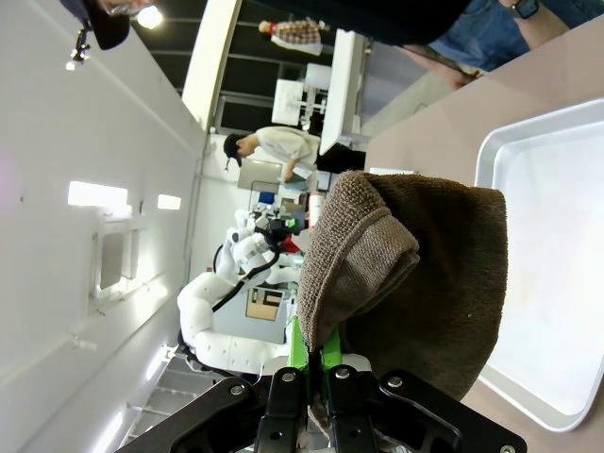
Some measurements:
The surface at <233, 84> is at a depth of six hundred fifteen centimetres.
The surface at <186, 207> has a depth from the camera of five hundred thirty-seven centimetres.
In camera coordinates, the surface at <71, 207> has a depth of two hundred nine centimetres.
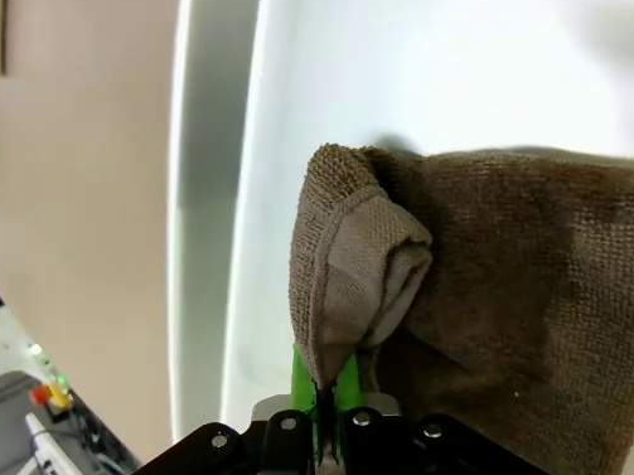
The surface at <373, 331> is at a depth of thirteen centimetres.
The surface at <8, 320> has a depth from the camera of sixty-seven centimetres.
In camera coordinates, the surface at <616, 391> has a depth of ten centimetres.
